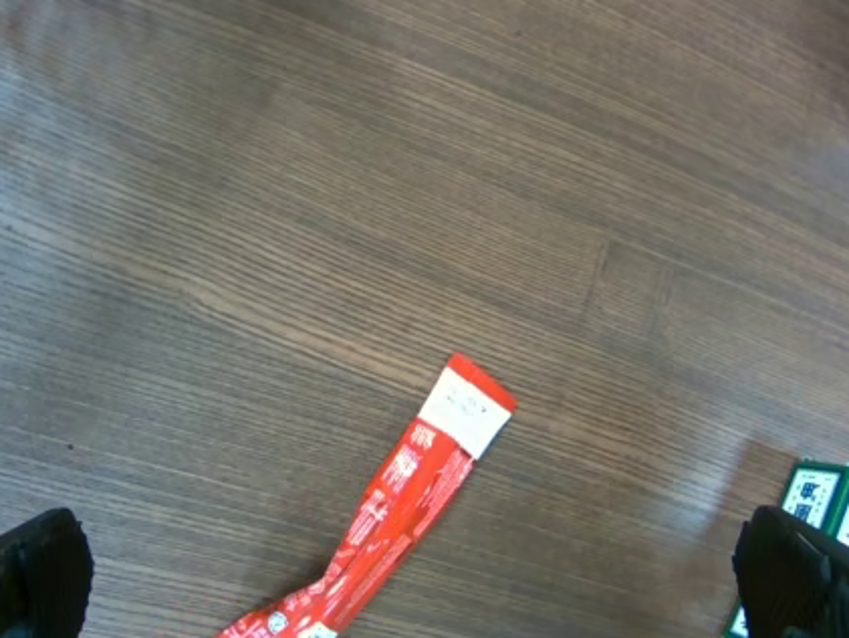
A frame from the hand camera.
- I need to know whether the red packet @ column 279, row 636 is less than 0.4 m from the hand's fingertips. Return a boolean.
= True
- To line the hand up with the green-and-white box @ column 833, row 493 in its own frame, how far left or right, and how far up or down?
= Right 0.186 m, down 0.126 m
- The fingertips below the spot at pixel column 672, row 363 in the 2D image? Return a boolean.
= True
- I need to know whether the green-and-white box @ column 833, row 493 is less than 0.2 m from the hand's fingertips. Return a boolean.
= False
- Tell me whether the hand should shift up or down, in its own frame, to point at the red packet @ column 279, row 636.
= Down
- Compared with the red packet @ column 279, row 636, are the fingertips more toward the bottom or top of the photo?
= Top
